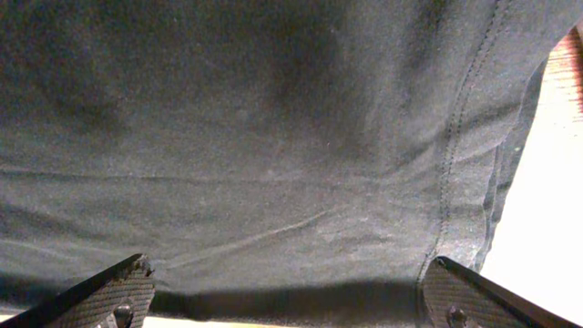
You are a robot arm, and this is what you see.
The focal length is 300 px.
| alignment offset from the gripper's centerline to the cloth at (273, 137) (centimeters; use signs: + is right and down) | (-1, -3) |
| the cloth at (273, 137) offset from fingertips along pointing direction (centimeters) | 4 |
